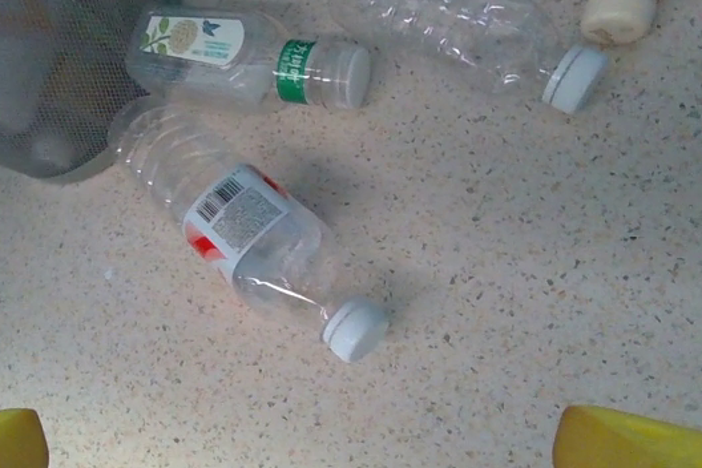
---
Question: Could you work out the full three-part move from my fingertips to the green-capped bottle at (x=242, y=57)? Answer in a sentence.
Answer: Seen from the gripper's frame, the fingertips reach the green-capped bottle at (x=242, y=57) by moving 3.3 cm left, 3.2 cm up and 27.4 cm forward.

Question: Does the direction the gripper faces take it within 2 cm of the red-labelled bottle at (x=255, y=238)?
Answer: No

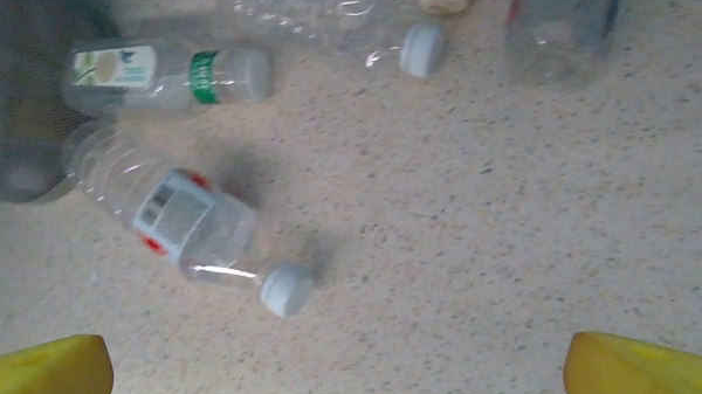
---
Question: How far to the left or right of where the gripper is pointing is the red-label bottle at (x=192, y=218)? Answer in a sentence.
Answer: In the left-right direction, the red-label bottle at (x=192, y=218) is displaced from the claw by 8.8 cm left.

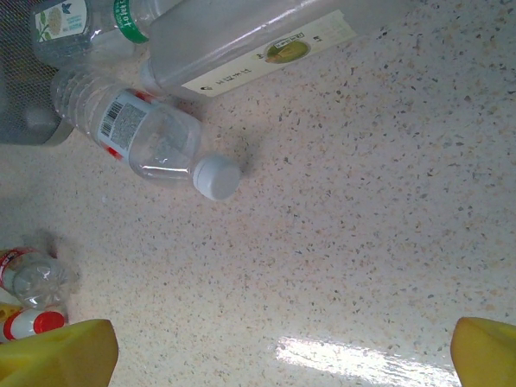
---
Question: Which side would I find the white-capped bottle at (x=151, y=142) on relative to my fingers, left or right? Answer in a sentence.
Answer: The white-capped bottle at (x=151, y=142) is positioned to the gripper's left.

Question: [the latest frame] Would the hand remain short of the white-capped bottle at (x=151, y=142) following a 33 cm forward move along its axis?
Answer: No

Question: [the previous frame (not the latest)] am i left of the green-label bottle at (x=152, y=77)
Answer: No

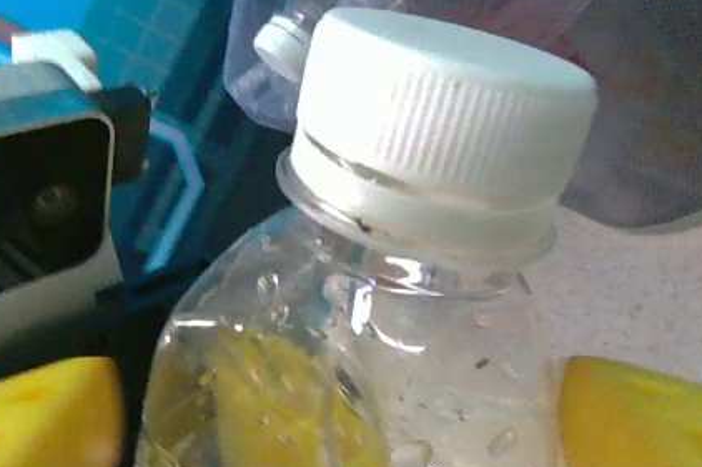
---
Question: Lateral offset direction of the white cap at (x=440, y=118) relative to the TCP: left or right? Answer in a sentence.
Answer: To grasp the white cap at (x=440, y=118), the jaws have to slide right.

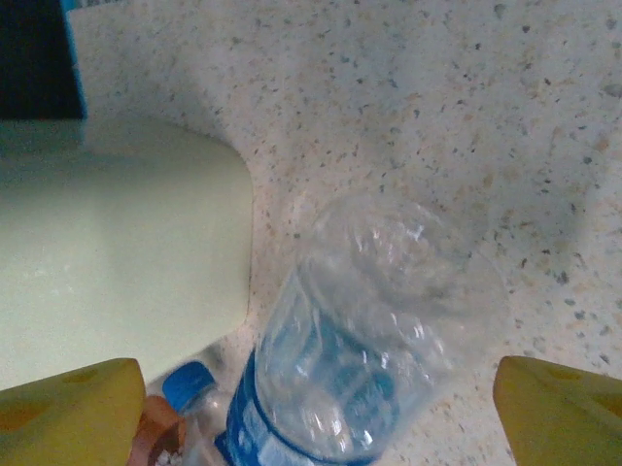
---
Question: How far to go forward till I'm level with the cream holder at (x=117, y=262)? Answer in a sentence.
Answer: Along the gripper's pointing direction, the cream holder at (x=117, y=262) lies ahead of the fingertips by 5.7 cm.

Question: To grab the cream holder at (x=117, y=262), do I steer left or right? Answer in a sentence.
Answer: In the photo, the cream holder at (x=117, y=262) is found to the left of the gripper.

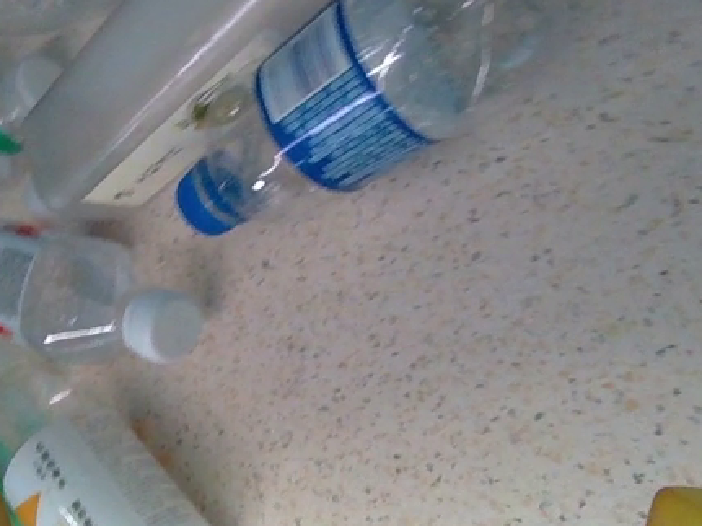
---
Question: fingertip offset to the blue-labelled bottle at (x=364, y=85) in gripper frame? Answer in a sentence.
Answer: The move that takes the tool tip to the blue-labelled bottle at (x=364, y=85), in its own frame, is 1.2 cm right, 4.3 cm up and 12.5 cm forward.

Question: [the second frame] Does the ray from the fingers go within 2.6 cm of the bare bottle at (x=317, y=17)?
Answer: No

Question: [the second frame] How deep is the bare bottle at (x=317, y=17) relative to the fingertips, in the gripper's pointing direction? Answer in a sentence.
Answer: Along where the gripper points, the separation between its tips and the bare bottle at (x=317, y=17) is 24.3 cm.

